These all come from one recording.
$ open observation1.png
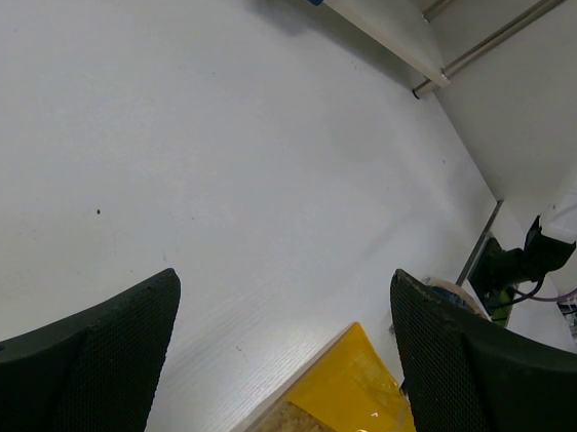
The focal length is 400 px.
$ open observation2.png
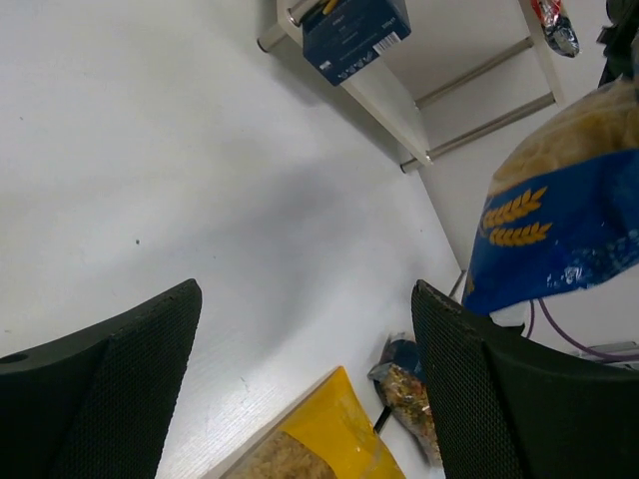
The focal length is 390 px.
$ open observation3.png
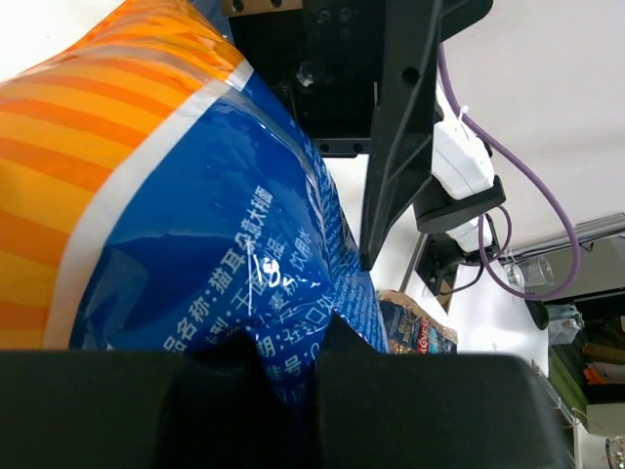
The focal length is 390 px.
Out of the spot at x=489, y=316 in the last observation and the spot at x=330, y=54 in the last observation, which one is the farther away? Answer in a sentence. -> Of the two, the spot at x=489, y=316 in the last observation and the spot at x=330, y=54 in the last observation, the farther is the spot at x=489, y=316 in the last observation.
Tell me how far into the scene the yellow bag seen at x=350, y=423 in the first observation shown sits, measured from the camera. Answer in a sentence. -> Measured from the camera, the yellow bag seen at x=350, y=423 in the first observation shown is 12.8 inches away.
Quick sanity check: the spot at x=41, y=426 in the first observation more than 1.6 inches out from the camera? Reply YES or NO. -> YES
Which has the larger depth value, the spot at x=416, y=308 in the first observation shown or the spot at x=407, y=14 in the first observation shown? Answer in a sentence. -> Measured from the camera, the farther of the spot at x=416, y=308 in the first observation shown and the spot at x=407, y=14 in the first observation shown is the spot at x=407, y=14 in the first observation shown.
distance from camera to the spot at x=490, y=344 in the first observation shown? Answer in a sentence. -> The photo places the spot at x=490, y=344 in the first observation shown at a depth of 3.1 inches.
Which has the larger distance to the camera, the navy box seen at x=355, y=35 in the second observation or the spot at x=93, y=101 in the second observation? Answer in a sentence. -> Depth comparison of the navy box seen at x=355, y=35 in the second observation and the spot at x=93, y=101 in the second observation: the farther is the navy box seen at x=355, y=35 in the second observation.
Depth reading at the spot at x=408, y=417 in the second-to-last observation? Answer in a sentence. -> The z-distance from the camera to the spot at x=408, y=417 in the second-to-last observation is 21.0 inches.
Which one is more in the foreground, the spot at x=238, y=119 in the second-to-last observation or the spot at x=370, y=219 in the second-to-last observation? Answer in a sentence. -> Between the spot at x=238, y=119 in the second-to-last observation and the spot at x=370, y=219 in the second-to-last observation, the lens is nearest to the spot at x=238, y=119 in the second-to-last observation.
